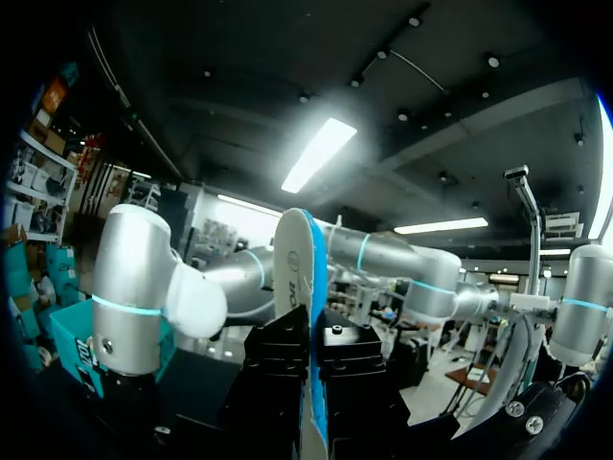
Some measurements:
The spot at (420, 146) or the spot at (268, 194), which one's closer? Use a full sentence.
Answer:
Between the spot at (420, 146) and the spot at (268, 194), the nearer to the camera turns out to be the spot at (420, 146).
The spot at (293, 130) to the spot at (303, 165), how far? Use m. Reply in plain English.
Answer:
Straight-line distance, the spot at (293, 130) to the spot at (303, 165): 0.60 metres.
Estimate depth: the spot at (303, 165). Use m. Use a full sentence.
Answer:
The range from the camera to the spot at (303, 165) is 2.53 metres.
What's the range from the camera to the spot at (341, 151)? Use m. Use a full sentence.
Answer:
Seen from the camera, the spot at (341, 151) lies at a depth of 2.82 metres.
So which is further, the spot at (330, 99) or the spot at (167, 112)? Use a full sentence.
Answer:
When the spot at (330, 99) and the spot at (167, 112) are compared by camera distance, the farther is the spot at (167, 112).
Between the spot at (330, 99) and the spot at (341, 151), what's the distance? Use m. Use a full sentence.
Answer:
The segment joining the spot at (330, 99) and the spot at (341, 151) has a length of 0.98 metres.
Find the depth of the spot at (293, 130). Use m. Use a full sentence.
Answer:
The distance between the lens and the spot at (293, 130) is 2.60 metres.
